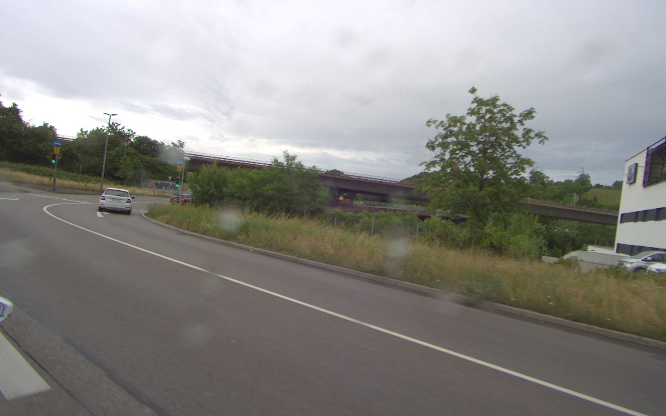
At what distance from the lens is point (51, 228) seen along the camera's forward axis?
1022 cm

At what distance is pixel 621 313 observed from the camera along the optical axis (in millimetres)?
6686

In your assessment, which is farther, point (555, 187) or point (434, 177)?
point (434, 177)

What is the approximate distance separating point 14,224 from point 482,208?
13846 millimetres

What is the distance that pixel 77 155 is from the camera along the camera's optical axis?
57.9 m

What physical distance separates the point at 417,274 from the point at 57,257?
8.01 metres

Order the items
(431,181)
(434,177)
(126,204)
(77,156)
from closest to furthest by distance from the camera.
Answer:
1. (434,177)
2. (431,181)
3. (126,204)
4. (77,156)

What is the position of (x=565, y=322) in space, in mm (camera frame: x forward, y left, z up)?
(6778, -4583, -2009)

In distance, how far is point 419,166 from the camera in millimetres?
10829

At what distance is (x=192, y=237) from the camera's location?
13.5 meters

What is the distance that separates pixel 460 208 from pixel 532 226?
51.9 ft

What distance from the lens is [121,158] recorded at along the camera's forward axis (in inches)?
2323

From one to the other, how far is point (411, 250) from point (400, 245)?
186cm

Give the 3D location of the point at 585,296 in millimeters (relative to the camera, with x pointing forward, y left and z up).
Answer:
(7897, -5777, -1771)

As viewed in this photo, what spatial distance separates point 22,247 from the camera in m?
7.04

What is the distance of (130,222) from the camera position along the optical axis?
15739 millimetres

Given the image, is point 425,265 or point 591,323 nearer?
point 591,323

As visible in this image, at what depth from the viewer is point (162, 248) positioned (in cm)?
959

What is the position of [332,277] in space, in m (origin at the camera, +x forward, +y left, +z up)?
(8.77, 0.05, -1.48)

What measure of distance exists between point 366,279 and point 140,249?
5931 mm

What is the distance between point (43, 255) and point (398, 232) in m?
17.2

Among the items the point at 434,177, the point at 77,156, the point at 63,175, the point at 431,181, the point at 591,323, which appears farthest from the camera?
the point at 77,156

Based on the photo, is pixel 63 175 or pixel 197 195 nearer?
pixel 197 195
